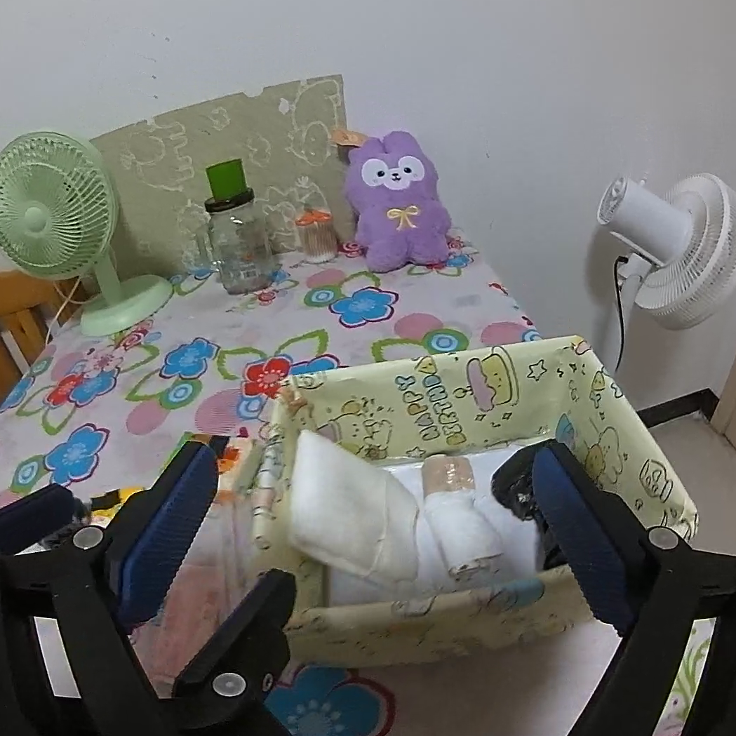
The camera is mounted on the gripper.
[request] The white cloth @ (351, 518) and the pale yellow cartoon-print fabric box @ (469, 401): distance?
[reply] 4.4 inches
[request] width of the purple plush bunny?
[reply] 4.7 inches
[request] What's the camera's distance to the white floor fan?
[reply] 22.0 inches
